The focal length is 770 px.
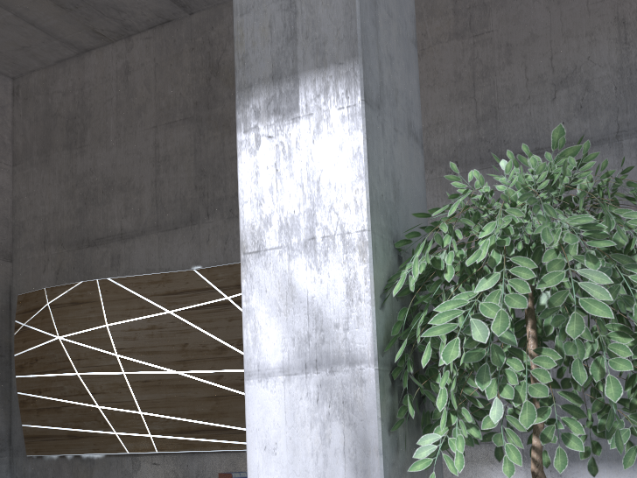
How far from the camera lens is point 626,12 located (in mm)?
5336

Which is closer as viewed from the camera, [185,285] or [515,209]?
[515,209]

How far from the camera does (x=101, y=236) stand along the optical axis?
703cm

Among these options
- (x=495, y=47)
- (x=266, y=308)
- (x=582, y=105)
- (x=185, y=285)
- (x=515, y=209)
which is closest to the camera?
(x=515, y=209)

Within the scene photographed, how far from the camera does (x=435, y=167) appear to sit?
5.70m

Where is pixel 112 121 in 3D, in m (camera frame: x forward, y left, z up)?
(7.23, 1.91, 1.08)

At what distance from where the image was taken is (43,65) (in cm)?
773

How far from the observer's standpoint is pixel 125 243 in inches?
271

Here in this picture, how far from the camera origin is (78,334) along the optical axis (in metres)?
6.51

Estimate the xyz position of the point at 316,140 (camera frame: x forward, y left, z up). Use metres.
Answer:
(2.18, 0.01, 0.27)

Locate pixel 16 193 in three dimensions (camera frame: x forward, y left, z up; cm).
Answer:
(764, 301, 46)

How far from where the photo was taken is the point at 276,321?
212 centimetres

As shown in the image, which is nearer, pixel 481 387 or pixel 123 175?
pixel 481 387

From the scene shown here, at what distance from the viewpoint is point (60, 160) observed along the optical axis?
7442mm

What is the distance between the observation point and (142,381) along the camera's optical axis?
629 cm

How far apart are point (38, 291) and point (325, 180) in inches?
215

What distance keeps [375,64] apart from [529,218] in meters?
0.63

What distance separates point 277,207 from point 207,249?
14.3 feet

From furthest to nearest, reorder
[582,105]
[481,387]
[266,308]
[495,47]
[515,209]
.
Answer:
[495,47] > [582,105] > [266,308] > [515,209] > [481,387]

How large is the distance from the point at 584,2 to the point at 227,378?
3.69 m

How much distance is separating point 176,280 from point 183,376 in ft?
2.69

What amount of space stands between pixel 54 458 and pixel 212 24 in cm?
413
